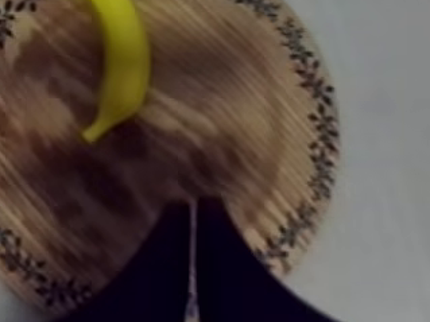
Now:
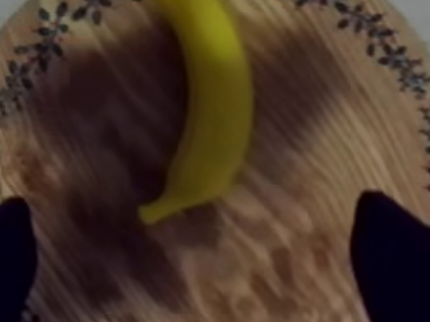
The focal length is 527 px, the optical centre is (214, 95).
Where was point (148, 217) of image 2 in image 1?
[89, 137]
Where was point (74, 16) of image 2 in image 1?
[17, 8]
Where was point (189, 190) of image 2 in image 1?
[113, 110]
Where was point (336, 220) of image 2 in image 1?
[234, 122]
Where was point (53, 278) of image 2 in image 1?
[27, 204]
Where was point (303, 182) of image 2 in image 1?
[201, 96]
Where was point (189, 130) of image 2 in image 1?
[107, 64]
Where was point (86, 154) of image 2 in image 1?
[39, 103]
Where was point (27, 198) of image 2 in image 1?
[0, 143]
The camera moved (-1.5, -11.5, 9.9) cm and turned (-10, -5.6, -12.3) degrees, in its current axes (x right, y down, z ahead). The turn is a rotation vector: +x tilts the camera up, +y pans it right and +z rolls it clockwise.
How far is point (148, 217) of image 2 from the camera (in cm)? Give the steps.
Match in image 1: (89, 137)
Lens distortion: small
Without the rotation = (89, 137) rotated by (10, 5.6, 12.3) degrees = (145, 24)
Disparity in y = 24 - 217 = -193 px
Pixels from centre = 24 - 95 = -71 px
Depth = (focal length * move down - pixels from centre * move ahead) / disparity = (527 * (-11.5) - (-71) * 9.9) / (-193) = (-6060.5 - (-702.9)) / (-193) = -5357.6 / (-193) = 27.8 cm
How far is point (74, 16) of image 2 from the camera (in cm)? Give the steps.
Match in image 1: (17, 8)
Lens distortion: too large to triangulate
Depth ~ 26.8 cm
